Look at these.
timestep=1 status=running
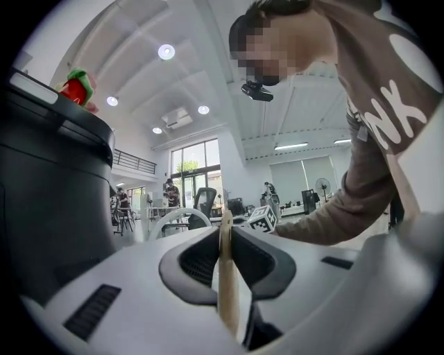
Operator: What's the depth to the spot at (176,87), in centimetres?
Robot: 346
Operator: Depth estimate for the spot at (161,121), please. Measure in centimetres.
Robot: 501
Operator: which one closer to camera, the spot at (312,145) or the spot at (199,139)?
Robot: spot at (312,145)
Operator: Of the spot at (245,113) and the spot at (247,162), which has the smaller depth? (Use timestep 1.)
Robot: spot at (245,113)
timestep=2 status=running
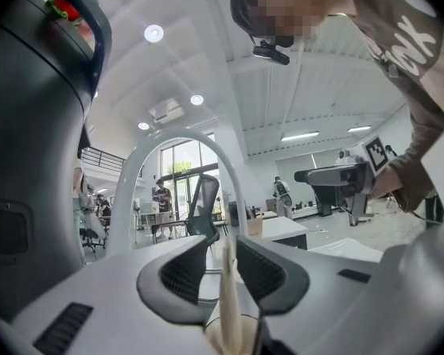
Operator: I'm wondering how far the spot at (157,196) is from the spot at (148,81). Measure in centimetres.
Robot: 446
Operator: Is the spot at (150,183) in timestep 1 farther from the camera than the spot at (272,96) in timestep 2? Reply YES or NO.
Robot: YES.
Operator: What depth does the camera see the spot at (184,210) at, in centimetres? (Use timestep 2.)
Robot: 512
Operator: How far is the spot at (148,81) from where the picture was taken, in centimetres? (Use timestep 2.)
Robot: 350
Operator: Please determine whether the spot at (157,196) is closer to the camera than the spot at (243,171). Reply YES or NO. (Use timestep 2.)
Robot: YES.
